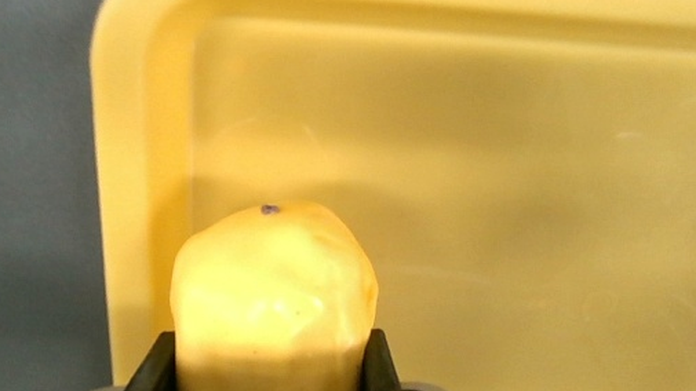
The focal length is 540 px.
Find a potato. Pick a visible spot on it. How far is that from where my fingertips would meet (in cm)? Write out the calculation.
Where the fingertips would meet: at (272, 381), depth ≈ 16.4 cm
Potato: at (272, 325), depth ≈ 13.3 cm
Forward = object depth - fingertip depth = 13.3 - 16.4 = -3.1 cm
Right of the fingertips ≈ 0.2 cm
Down from the fingertips ≈ -2.6 cm
Total distance = sqrt(forward^2 + right^2 + down^2) = sqrt((-3.1)^2 + 0.2^2 + (-2.6)^2) = 4.1 cm
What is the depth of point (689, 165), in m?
0.205
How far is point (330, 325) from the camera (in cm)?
13.6
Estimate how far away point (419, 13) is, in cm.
16.6
